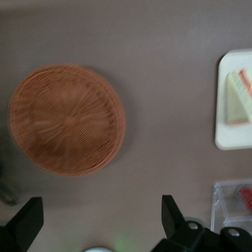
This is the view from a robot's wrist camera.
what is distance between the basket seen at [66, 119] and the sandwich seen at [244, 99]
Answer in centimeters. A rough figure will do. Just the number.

47

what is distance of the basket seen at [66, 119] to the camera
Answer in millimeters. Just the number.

561

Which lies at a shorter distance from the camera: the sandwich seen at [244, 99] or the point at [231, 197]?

sandwich seen at [244, 99]

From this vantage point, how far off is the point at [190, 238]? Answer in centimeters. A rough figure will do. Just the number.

9

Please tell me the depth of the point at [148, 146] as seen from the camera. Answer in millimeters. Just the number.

589

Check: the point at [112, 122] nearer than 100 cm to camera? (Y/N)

Y.

